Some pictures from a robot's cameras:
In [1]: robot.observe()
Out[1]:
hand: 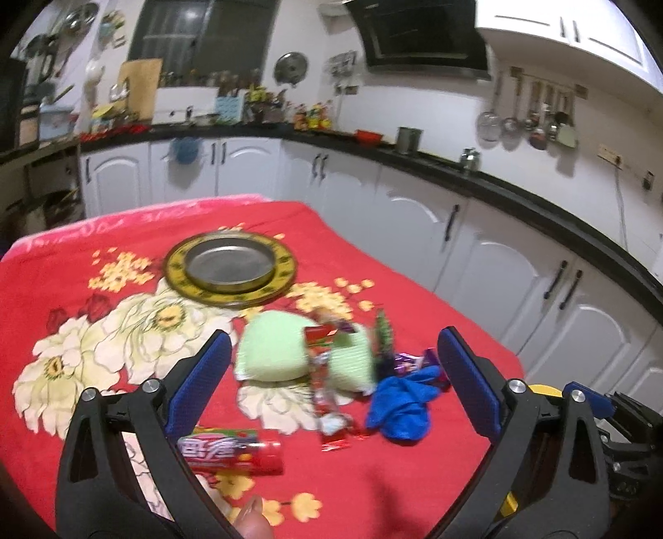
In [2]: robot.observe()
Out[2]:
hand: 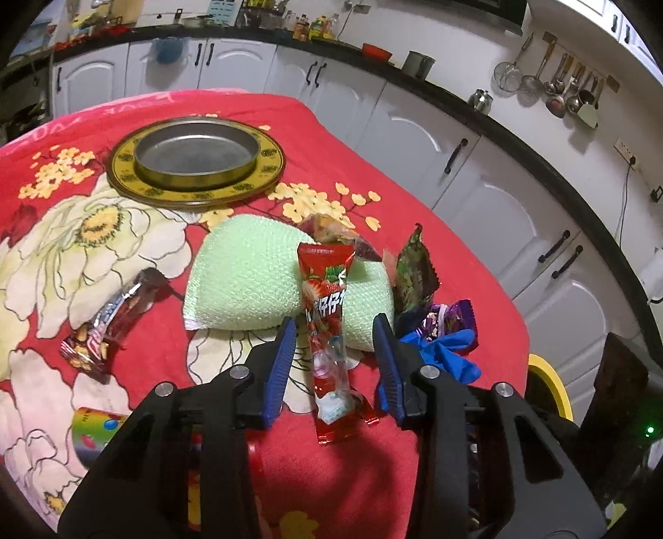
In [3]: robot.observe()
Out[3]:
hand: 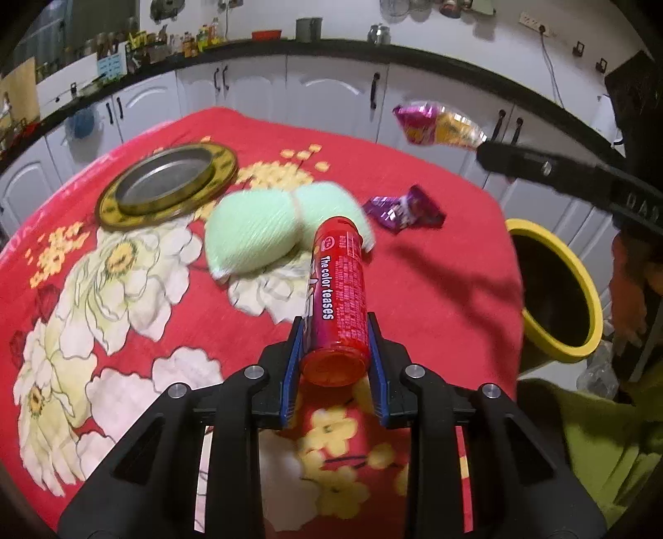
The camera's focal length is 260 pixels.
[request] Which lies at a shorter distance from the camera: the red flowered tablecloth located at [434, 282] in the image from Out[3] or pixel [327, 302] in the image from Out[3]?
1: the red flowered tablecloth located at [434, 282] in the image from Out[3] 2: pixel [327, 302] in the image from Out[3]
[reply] 2
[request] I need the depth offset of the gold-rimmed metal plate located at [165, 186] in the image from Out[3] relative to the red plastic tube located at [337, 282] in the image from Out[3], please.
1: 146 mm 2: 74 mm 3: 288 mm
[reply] 1
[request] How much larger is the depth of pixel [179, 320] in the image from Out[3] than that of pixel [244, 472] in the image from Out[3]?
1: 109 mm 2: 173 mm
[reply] 1
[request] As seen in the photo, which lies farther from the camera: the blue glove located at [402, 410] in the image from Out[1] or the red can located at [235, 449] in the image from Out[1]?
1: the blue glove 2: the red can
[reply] 1
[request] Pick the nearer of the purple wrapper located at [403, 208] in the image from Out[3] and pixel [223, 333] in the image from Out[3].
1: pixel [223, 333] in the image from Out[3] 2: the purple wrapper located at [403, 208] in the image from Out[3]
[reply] 1
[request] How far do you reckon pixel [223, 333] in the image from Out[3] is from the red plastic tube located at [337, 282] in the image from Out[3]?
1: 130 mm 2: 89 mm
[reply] 2
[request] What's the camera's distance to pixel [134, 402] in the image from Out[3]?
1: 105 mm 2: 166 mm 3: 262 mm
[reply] 1
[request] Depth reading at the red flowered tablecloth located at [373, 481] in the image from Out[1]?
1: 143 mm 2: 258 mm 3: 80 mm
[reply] 1
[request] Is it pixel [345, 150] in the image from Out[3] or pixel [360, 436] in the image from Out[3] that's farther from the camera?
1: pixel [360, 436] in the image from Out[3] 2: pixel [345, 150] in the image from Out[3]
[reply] 2
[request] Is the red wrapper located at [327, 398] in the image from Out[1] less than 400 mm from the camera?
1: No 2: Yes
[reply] 2
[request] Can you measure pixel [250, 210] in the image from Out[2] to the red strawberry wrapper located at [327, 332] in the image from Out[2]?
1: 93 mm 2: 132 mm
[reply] 2
